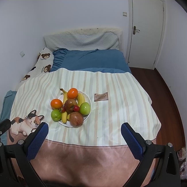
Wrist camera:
Q1. what's the real distance the white plate near (87, 97) to the striped cloth near (121, 109)
A1. Around 19.9 cm

Q2. Which is nearer in depth, the striped cloth near (121, 109) or the brown label near (100, 96)?
A2. The striped cloth

Q3. What is the Euclidean distance between the spot at (44, 118) and the spot at (80, 45)?
A3. Around 172.2 cm

Q4. In this image, is the white plate near (87, 97) over 30 cm away from the camera? (Y/N)
A4. Y

Q5. For the spot at (44, 118) and the spot at (115, 53), whose distance to the camera is larger?
A5. The spot at (115, 53)

Q6. Compute the depth of the spot at (56, 49) in camera coordinates.
A6. Around 168.3 cm

